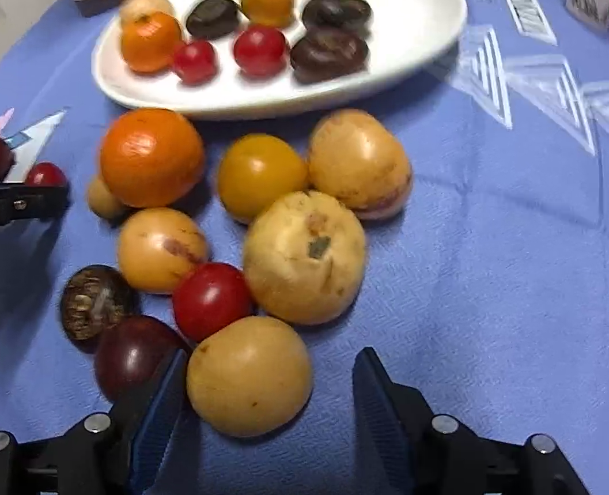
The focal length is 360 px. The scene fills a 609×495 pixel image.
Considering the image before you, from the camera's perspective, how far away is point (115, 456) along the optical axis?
0.189 feet

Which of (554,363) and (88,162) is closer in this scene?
(554,363)

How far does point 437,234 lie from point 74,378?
18.7cm

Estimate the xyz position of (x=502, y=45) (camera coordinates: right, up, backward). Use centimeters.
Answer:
(14.6, 14.6, -19.6)

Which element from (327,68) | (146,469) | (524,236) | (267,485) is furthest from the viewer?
(327,68)

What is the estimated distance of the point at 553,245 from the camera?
0.138 meters

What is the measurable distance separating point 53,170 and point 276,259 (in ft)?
0.530

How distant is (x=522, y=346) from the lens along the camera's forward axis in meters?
0.124

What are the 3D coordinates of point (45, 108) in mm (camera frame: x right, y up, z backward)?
(-230, 132, -241)

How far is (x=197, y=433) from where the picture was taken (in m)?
0.127

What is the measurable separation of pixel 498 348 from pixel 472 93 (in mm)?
143

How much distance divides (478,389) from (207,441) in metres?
0.112

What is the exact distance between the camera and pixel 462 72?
0.614 ft

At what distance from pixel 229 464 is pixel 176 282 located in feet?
0.256

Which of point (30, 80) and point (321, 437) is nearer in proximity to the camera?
point (321, 437)

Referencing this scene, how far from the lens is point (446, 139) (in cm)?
16.8

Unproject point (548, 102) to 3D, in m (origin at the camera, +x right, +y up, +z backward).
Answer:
(0.157, 0.093, -0.172)

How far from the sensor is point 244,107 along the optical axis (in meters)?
0.143

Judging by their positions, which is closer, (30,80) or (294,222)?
(294,222)

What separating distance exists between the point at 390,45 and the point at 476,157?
0.302ft

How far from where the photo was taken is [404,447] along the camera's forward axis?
0.222 ft

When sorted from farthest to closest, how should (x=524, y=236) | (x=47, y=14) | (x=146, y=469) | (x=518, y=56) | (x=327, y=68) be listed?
(x=47, y=14), (x=518, y=56), (x=327, y=68), (x=524, y=236), (x=146, y=469)

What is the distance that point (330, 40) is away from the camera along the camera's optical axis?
16.5 centimetres
